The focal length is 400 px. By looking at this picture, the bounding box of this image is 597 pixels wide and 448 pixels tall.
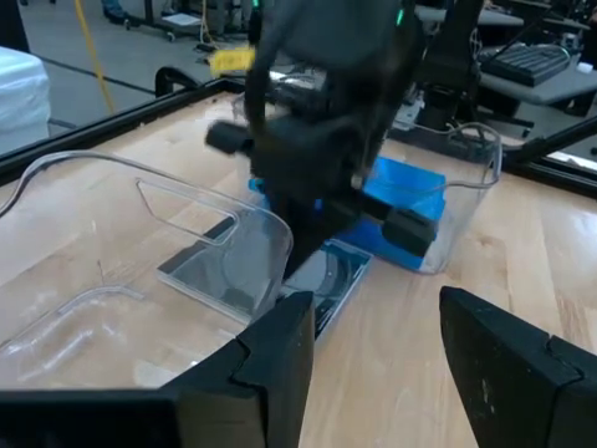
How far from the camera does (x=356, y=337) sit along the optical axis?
31.0 centimetres

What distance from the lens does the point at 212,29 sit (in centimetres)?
458.4

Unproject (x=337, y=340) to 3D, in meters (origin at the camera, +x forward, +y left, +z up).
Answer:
(0.307, -0.031, -0.089)

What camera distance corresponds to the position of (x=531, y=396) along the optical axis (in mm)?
61

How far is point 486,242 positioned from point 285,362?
43.5 cm

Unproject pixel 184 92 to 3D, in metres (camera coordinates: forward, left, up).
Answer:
(0.660, 0.179, 0.208)

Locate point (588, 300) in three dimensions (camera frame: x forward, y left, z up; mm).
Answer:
(380, -296, -78)

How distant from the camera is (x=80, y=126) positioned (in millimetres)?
517

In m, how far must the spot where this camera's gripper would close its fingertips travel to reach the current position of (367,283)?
0.262

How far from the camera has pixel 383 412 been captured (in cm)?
26.0

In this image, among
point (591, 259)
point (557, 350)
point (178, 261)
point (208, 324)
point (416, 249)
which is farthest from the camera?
point (591, 259)

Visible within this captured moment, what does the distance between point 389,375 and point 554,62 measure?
1.063 meters

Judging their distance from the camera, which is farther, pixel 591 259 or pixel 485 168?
pixel 485 168

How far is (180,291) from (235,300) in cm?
4.4

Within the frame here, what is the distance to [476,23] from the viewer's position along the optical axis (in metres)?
0.504

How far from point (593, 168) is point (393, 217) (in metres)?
0.611

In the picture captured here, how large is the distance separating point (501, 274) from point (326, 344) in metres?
0.216

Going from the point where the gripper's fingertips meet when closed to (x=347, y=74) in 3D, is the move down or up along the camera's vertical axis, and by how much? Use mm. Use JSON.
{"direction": "up", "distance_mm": 93}

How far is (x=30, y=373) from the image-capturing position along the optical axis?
10.27 inches

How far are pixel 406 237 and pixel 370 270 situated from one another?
0.134 meters

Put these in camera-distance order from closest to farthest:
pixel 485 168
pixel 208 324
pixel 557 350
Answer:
pixel 557 350, pixel 208 324, pixel 485 168

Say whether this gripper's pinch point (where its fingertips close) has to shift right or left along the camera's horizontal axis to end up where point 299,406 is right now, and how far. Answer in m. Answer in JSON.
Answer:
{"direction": "left", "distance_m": 0.021}

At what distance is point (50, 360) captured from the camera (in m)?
0.270

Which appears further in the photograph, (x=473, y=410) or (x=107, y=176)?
(x=107, y=176)

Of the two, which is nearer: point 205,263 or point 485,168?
point 205,263

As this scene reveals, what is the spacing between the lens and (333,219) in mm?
270

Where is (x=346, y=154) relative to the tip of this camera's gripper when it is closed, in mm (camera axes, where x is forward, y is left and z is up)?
(119, -6, 59)
